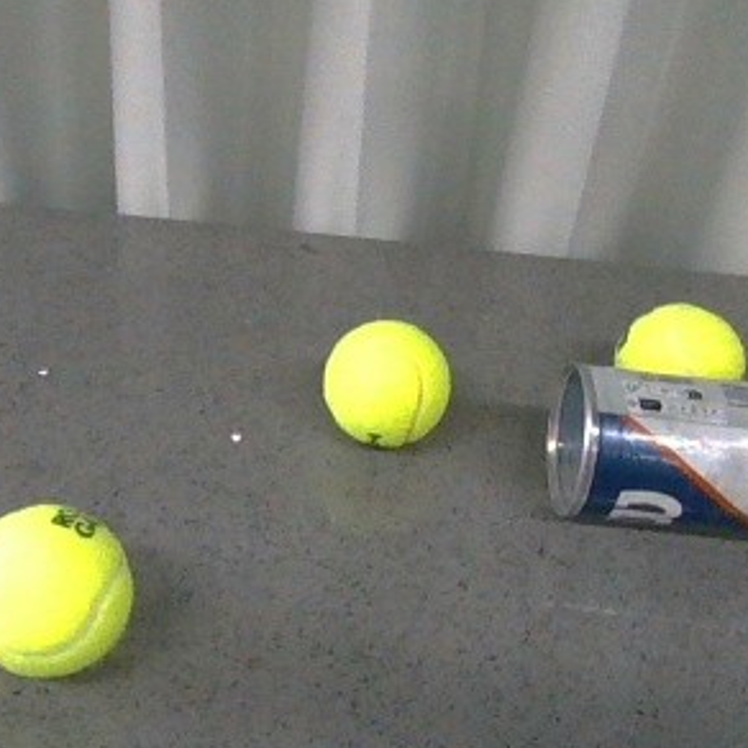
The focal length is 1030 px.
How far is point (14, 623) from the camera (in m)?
0.374
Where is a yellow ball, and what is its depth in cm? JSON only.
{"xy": [42, 572], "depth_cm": 37.6}
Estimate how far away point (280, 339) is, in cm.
62.9
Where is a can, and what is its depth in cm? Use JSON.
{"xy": [646, 449], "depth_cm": 46.8}
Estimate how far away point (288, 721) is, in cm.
39.6
